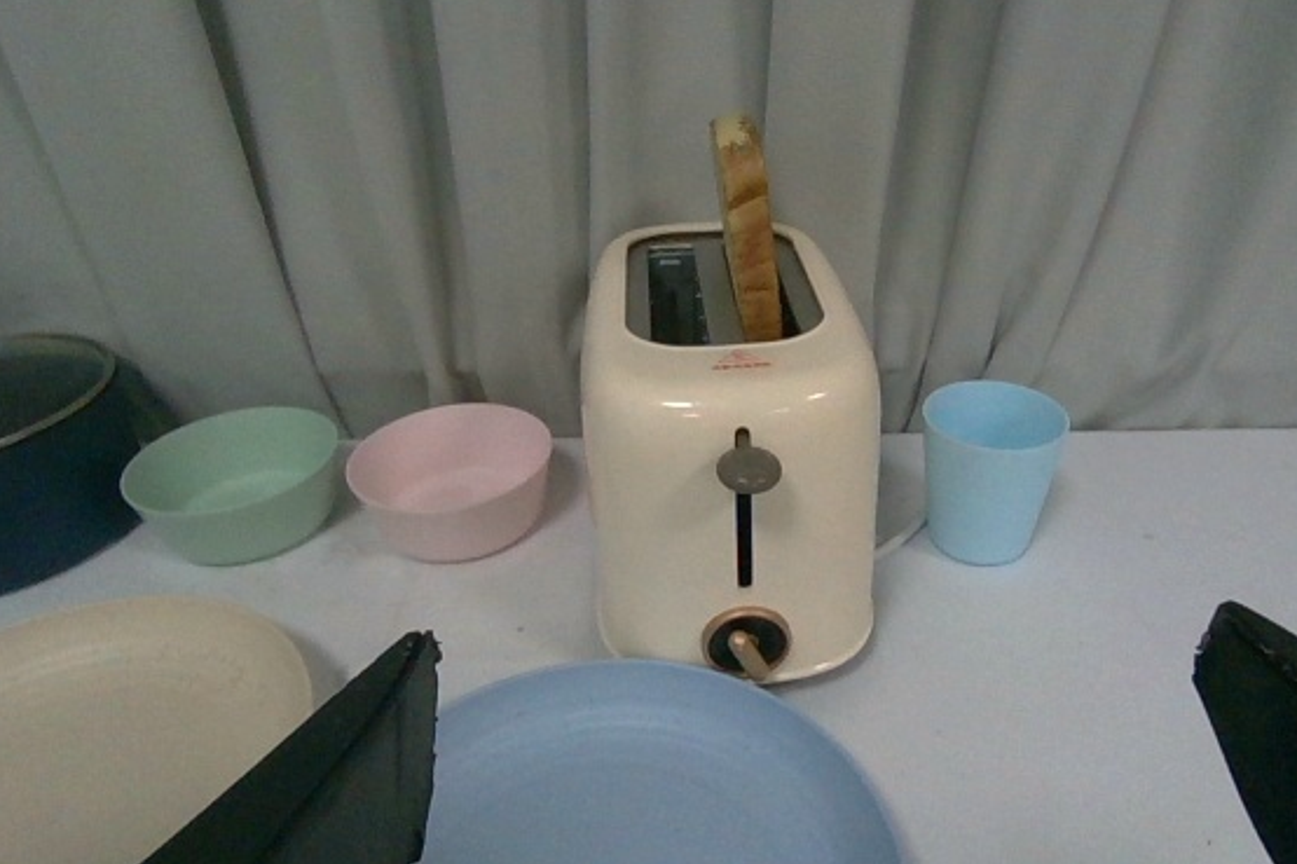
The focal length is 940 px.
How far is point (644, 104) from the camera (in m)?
0.488
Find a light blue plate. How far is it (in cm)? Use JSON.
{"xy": [640, 816], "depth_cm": 37.2}
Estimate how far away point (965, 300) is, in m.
0.557
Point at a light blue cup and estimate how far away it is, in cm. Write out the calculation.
Location: (989, 520)
Edges: (996, 382), (996, 563)
Size in pixels = 563 - 382 = 181 px
Physical size ~ 10.1 cm
Depth = focal length * physical size / size in pixels = 940 * 10.1 / 181 = 52.5 cm
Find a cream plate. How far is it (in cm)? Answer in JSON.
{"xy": [113, 715], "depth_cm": 42.6}
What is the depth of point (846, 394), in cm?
36.9
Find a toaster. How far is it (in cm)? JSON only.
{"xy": [733, 453], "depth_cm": 35.1}
